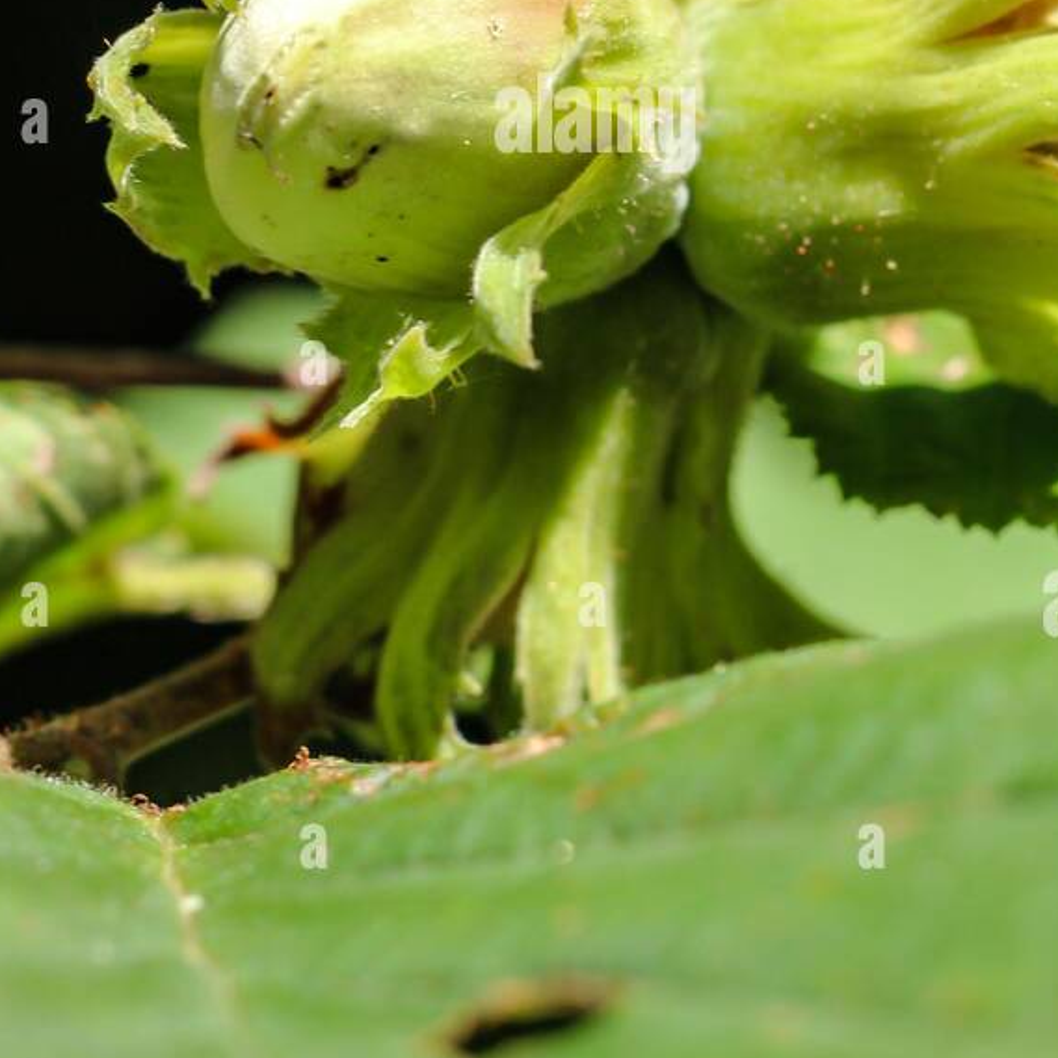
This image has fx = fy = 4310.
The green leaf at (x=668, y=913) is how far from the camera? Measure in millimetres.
123 millimetres.
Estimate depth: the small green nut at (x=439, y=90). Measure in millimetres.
141 millimetres.
